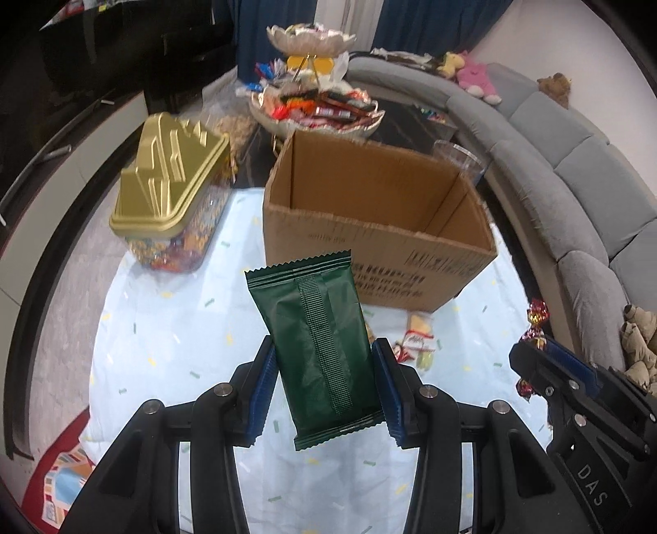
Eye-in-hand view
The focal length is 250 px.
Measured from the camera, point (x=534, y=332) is 10.9 cm away.
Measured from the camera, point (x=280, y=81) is 63.4 cm away.
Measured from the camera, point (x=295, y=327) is 11.4 cm away.
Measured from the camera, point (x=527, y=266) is 93.3 cm away.
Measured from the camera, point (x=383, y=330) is 31.8 cm away.
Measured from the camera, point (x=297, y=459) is 22.4 cm away.
